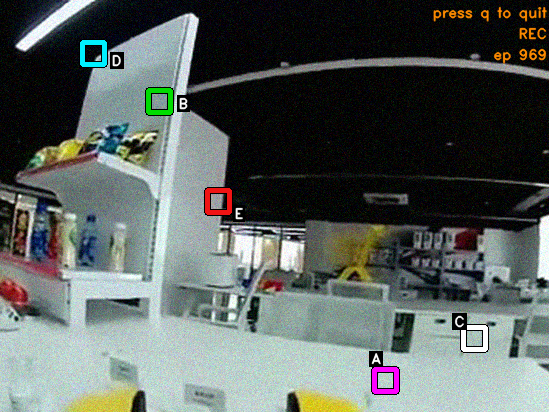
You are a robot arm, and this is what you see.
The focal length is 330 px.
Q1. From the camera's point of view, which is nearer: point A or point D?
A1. point A

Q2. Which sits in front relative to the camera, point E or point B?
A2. point B

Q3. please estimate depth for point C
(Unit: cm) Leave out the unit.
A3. 183

